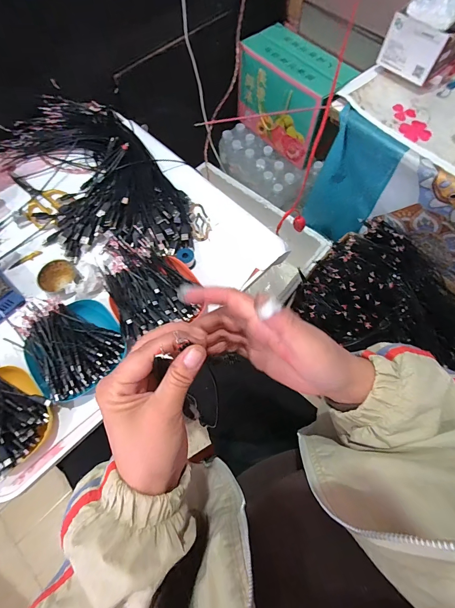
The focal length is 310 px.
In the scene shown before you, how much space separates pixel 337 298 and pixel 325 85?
581 mm

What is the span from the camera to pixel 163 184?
59.4 centimetres

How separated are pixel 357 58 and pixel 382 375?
91.4 cm

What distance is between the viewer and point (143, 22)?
679mm

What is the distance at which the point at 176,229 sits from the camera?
546mm

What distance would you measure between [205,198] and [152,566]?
0.550m

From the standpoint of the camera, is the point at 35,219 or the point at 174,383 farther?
the point at 35,219

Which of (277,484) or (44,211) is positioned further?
(44,211)

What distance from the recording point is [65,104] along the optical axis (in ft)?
2.193

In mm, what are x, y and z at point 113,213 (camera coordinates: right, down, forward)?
(-203, -162, 545)

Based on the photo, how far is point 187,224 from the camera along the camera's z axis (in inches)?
22.13

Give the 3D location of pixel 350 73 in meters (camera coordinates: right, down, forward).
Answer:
(0.320, -0.599, 0.798)

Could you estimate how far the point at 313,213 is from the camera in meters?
0.912

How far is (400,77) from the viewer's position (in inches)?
26.32

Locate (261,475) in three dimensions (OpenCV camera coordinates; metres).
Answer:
(0.039, 0.196, 0.350)

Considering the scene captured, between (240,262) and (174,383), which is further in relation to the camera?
(240,262)

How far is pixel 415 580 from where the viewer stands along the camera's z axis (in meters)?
0.155

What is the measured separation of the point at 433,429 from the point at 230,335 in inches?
7.28

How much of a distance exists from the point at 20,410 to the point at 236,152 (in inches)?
38.12

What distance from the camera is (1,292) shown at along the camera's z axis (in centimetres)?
48.5

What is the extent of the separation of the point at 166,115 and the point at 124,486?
0.985 meters

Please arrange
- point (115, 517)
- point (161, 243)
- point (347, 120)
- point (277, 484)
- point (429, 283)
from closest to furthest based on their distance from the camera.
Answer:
1. point (115, 517)
2. point (277, 484)
3. point (161, 243)
4. point (347, 120)
5. point (429, 283)

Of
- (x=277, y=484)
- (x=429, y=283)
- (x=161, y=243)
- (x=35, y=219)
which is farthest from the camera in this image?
(x=429, y=283)
